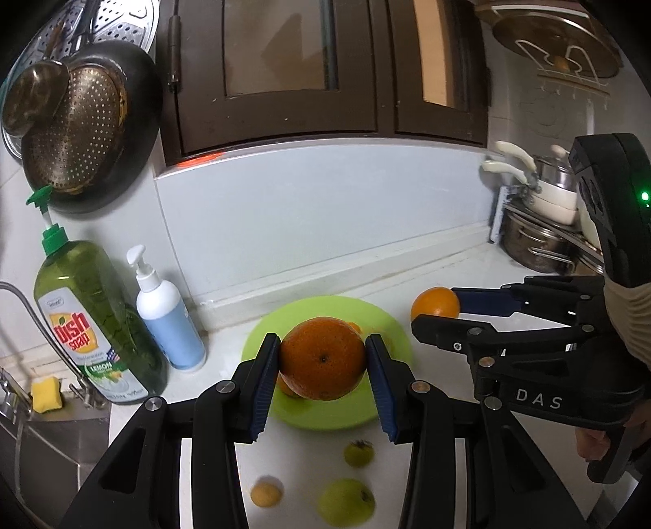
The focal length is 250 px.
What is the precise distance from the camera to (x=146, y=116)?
0.182m

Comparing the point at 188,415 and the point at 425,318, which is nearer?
the point at 188,415

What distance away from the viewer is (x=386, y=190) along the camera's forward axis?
39.6 centimetres

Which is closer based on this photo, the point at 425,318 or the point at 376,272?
the point at 425,318

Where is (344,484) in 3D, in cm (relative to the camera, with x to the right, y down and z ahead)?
(1.9, 17.4, 15.5)

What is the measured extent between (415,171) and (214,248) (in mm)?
359

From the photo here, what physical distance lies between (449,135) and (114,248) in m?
0.687

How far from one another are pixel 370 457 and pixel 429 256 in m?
0.419

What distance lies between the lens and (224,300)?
36.8 centimetres

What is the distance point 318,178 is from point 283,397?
293mm

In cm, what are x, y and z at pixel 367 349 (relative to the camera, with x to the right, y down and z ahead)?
(2.0, 3.3, 10.8)

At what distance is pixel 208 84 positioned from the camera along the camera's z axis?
0.845 feet

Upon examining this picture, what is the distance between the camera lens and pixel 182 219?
0.944 feet

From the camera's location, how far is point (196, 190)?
27.7 centimetres

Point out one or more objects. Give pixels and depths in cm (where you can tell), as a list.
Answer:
- green dish soap bottle (88, 322)
- yellow sponge (47, 394)
- lime green plate (391, 326): 34.1 cm
- white pump bottle (169, 322): 24.7 cm
- wall (144, 203): 25.2 cm

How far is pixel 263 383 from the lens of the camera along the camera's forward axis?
0.266 ft

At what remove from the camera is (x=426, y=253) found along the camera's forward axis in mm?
494

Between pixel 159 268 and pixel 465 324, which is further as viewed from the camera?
pixel 159 268
